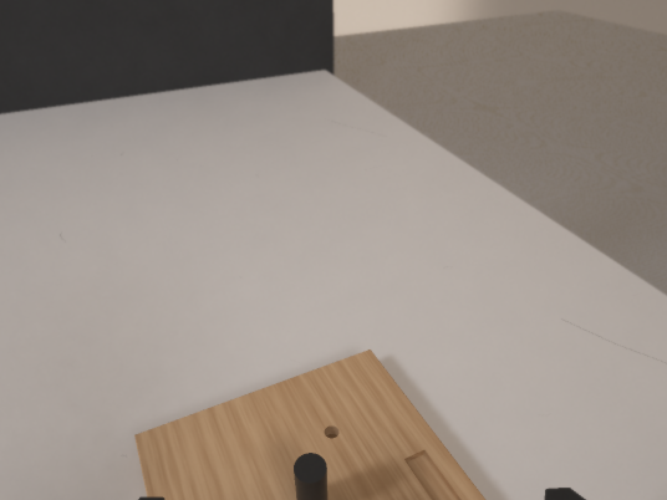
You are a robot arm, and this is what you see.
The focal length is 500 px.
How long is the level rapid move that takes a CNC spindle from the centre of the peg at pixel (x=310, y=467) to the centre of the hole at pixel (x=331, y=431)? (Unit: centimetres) 3.0 centimeters
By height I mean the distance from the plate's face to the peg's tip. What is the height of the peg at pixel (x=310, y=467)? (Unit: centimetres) 2.4 centimeters
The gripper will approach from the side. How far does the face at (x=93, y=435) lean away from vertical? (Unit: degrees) 90 degrees
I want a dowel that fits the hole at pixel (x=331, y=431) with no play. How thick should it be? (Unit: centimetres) 0.6 centimeters
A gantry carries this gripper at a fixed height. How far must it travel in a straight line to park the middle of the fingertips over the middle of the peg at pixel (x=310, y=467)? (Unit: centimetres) 2.9 centimeters
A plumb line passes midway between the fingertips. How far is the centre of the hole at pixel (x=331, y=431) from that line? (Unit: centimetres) 5.6 centimeters
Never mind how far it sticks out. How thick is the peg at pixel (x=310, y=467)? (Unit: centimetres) 1.0 centimeters
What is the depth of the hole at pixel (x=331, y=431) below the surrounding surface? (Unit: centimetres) 0.5 centimeters
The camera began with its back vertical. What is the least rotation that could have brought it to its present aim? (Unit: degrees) 34 degrees
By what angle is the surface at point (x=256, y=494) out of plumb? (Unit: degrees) 90 degrees
